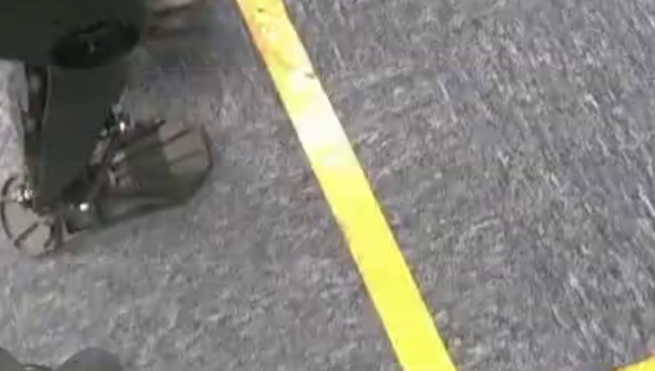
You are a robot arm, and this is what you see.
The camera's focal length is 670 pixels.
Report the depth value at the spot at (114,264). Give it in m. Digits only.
0.648
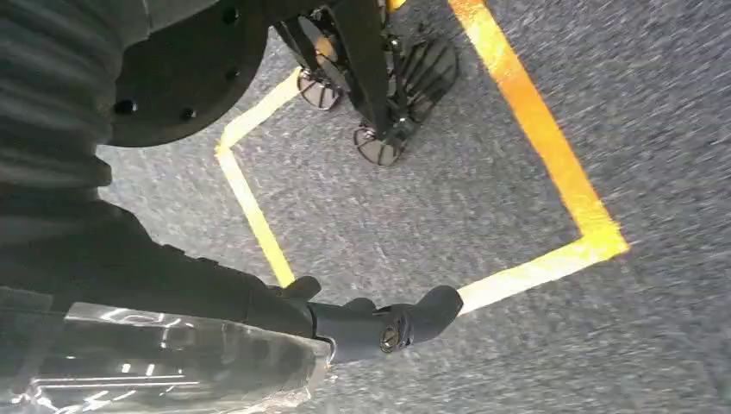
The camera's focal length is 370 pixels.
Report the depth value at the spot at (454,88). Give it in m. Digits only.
0.539
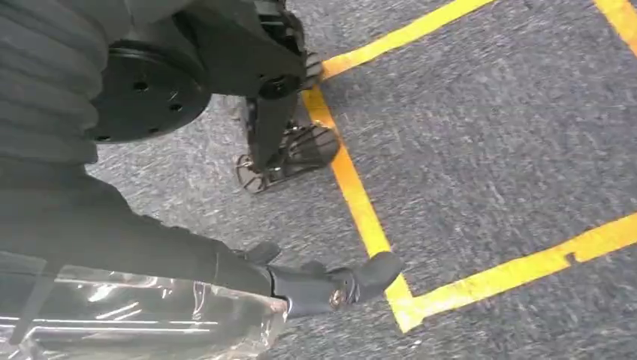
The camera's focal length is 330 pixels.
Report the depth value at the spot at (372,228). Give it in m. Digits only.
0.596
